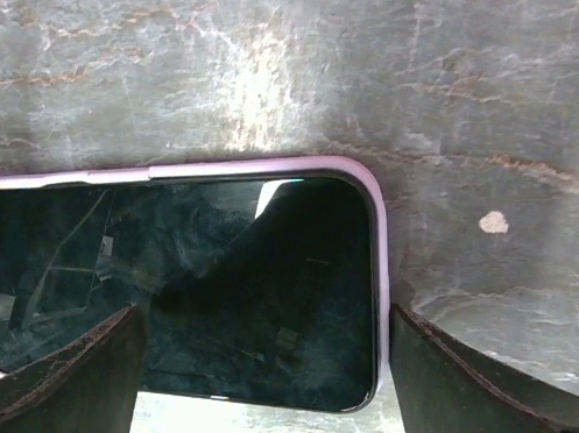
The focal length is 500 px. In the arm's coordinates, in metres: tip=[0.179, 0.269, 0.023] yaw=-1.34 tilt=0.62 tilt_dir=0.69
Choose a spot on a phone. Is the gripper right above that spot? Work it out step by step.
Phone: at (234, 245)
Going straight down, the gripper lands at: (269, 314)
Error right in the picture ≈ -0.010 m
Error up in the picture ≈ 0.022 m
Picture right, in the arm's axes = (cos(yaw), sin(yaw)) = (cos(-1.34), sin(-1.34)) = (0.229, -0.973)
Picture up, in the arm's axes = (-sin(yaw), cos(yaw)) = (0.973, 0.229)
Move = error right × picture right + error up × picture up = -0.010 × (0.229, -0.973) + 0.022 × (0.973, 0.229) = (0.019, 0.015) m
Target = tip + move = (0.179, 0.269) + (0.019, 0.015) = (0.198, 0.284) m
Distance to move = √(0.019² + 0.015²) = 0.024 m
Lined up (within 0.02 m)? 0.024 ≥ 0.02, so no
